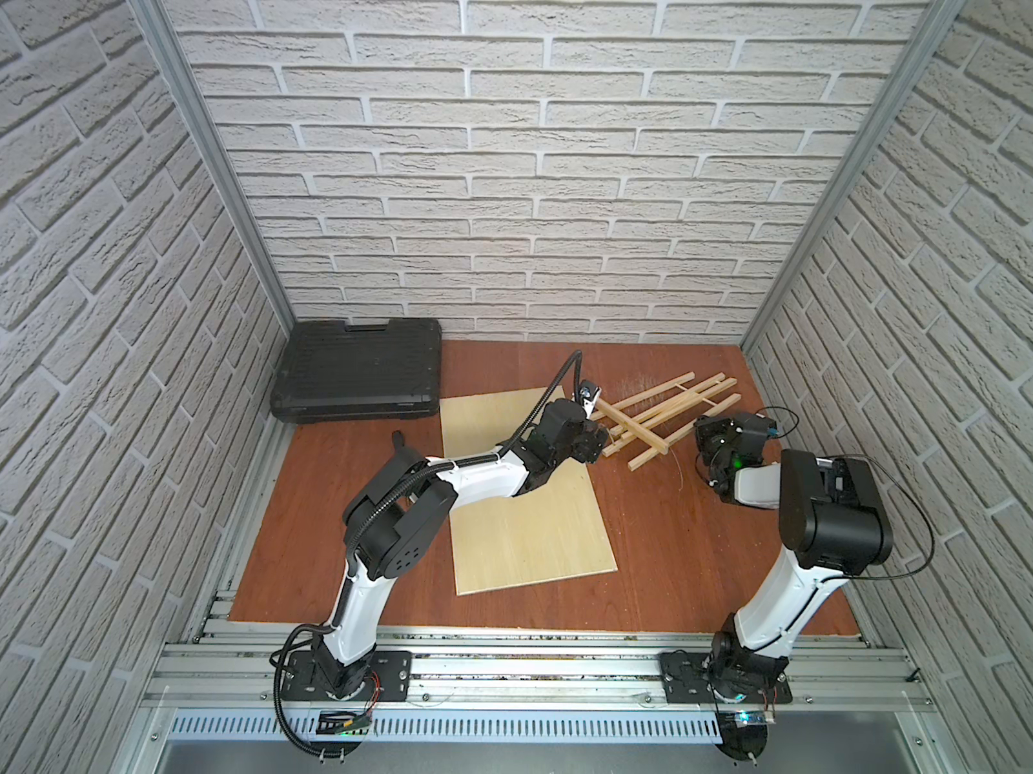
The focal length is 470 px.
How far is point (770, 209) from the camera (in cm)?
97.5
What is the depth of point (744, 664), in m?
0.66
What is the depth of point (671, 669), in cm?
75.9
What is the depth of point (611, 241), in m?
1.04
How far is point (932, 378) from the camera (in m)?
0.73
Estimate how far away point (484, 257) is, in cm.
107.1
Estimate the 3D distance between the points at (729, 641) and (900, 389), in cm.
51.0
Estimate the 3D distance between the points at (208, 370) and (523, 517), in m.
0.66
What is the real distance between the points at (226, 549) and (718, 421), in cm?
100.9
